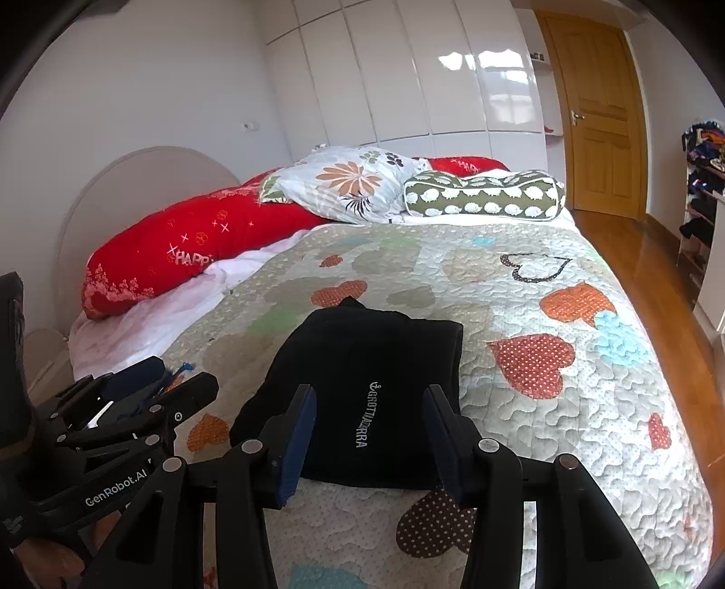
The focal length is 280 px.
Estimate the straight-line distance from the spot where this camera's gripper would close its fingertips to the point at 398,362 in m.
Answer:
0.115

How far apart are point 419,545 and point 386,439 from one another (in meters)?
0.085

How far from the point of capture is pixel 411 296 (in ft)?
1.300

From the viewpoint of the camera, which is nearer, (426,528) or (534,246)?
(426,528)

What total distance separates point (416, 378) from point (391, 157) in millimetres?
843

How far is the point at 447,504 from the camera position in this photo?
0.164 m

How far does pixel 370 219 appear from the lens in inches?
27.85

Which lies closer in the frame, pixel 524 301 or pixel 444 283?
pixel 524 301

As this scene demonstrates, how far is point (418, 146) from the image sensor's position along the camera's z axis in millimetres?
1805

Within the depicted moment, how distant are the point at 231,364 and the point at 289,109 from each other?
252.8 centimetres

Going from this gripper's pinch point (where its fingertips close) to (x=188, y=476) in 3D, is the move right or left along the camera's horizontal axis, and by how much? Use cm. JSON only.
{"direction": "left", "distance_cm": 5.2}

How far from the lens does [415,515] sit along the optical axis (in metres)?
0.163

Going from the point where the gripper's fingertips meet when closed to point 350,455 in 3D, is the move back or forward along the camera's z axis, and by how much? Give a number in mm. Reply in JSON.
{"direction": "forward", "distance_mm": 57}

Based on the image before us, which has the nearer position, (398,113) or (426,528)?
(426,528)

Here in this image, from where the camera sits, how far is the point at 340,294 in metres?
0.448

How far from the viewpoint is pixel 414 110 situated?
5.318 ft

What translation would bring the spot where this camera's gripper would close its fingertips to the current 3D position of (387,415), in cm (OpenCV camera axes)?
(1.7, 3.7, 7.7)

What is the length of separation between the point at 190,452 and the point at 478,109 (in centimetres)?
227.5

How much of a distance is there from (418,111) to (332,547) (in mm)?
2295

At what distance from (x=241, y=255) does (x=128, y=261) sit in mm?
390

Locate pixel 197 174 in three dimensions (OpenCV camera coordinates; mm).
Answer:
(-1116, -981, 1438)

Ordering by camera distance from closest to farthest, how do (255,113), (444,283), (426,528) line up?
(426,528)
(444,283)
(255,113)

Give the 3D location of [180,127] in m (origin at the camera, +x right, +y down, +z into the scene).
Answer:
(-1.204, -1.265, 1.197)

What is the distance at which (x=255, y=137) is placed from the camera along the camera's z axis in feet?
5.919

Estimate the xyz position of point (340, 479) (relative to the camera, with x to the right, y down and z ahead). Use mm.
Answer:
(-19, 122, 190)

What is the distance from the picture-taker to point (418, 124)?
1693 millimetres

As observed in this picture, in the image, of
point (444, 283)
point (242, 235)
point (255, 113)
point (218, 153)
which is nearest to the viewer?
point (444, 283)
